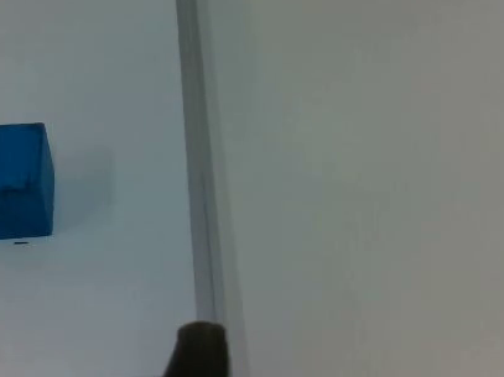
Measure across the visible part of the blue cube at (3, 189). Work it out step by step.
True size ≈ 6.7 cm
Endpoints: (0, 124), (6, 238)
Size in the image = √((6 - 0)² + (238 - 124)²) = 114 px
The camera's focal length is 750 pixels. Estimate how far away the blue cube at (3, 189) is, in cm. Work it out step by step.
Depth = focal length × true size / size in the image = 750 × 6.7 / 114 = 44.1 cm
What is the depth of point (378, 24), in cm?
58.3
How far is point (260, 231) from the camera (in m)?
0.459
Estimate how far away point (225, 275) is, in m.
0.438
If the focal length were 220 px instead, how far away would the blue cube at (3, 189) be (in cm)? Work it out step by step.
Depth = focal length × true size / size in the image = 220 × 6.7 / 114 = 12.9 cm
